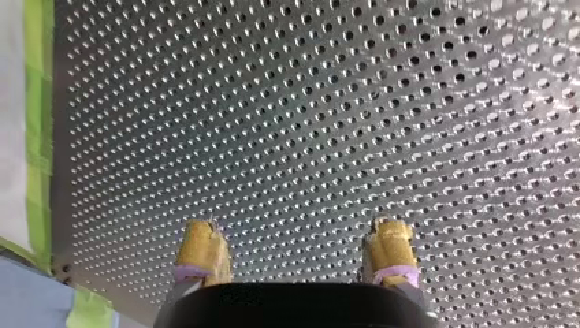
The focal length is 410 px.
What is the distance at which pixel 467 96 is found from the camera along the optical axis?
13.92 inches

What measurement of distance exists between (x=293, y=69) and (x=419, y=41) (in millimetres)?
115

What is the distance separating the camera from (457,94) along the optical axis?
0.354 meters

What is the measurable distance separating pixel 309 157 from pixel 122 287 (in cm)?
40.8

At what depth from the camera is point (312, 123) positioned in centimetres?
41.0

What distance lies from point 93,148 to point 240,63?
249mm

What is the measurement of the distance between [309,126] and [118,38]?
0.226m

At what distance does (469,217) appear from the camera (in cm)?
40.3

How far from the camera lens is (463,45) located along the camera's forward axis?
1.098ft

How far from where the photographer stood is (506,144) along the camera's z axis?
0.360m

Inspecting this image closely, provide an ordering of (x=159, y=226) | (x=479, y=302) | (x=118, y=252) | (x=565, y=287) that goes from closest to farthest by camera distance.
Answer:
1. (x=565, y=287)
2. (x=479, y=302)
3. (x=159, y=226)
4. (x=118, y=252)

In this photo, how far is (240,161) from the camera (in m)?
0.465

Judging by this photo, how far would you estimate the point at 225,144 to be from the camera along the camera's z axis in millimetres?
457

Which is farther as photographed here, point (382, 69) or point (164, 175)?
point (164, 175)

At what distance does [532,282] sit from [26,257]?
0.747 m

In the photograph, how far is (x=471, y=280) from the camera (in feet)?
1.434

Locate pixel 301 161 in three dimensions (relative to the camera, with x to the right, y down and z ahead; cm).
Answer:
(1.1, -1.5, 43.5)

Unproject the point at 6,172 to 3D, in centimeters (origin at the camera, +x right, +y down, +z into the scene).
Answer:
(-42.2, -0.4, 61.1)

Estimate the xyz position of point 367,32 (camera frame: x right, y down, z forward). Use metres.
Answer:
(0.065, -0.123, 0.354)

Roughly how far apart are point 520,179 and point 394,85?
0.462 ft

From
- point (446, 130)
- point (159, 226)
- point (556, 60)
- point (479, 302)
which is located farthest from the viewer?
point (159, 226)

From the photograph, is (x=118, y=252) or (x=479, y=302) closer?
(x=479, y=302)

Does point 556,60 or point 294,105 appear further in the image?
point 294,105
